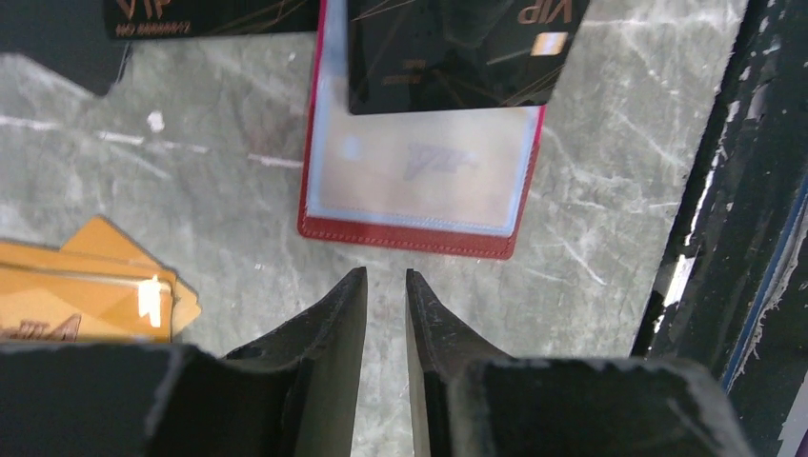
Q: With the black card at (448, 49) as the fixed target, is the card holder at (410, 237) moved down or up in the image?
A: up
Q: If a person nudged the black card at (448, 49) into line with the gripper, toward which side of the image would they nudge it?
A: left
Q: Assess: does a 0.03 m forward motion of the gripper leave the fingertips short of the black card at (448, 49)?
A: yes
